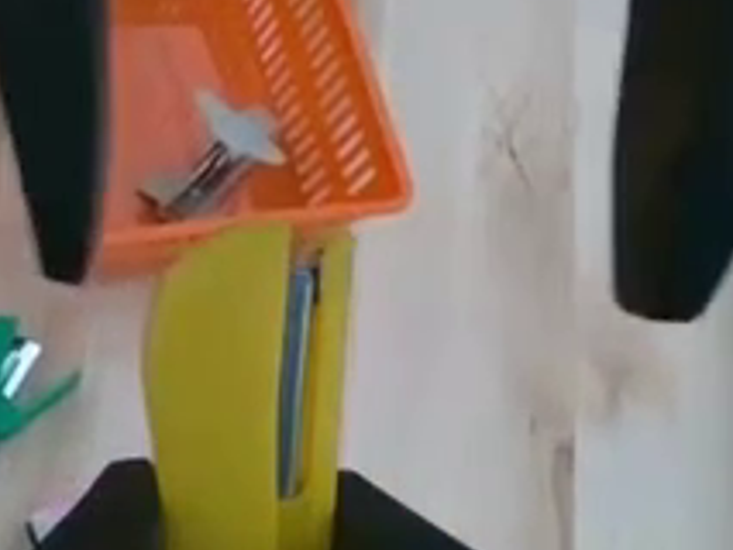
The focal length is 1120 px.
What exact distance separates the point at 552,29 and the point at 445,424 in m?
0.20

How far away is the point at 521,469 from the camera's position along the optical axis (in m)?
0.41

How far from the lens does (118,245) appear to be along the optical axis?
0.34 metres

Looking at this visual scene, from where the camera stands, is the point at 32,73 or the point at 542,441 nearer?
the point at 32,73

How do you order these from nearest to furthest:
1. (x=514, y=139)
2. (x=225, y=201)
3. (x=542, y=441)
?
(x=225, y=201)
(x=542, y=441)
(x=514, y=139)

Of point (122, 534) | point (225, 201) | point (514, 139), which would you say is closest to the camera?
point (122, 534)

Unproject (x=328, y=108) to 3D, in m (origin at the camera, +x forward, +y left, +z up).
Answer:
(0.400, 0.015, 0.058)

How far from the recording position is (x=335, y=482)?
0.10 meters

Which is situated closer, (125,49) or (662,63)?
(662,63)

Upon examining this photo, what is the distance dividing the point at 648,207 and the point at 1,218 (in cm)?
30.9

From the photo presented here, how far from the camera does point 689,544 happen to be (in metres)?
0.43

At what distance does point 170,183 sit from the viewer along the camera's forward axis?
1.300 ft

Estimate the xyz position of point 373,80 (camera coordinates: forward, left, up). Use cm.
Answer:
(38.4, -0.1, 6.5)

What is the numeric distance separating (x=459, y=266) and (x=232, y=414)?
350 mm

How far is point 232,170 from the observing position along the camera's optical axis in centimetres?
38.8

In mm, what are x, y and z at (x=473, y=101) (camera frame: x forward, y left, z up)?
(477, -40, 70)

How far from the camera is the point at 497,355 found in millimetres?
431

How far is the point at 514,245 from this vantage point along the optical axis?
0.45 metres

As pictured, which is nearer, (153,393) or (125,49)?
(153,393)

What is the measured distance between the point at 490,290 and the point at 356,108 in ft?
0.31

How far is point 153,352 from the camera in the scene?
93mm
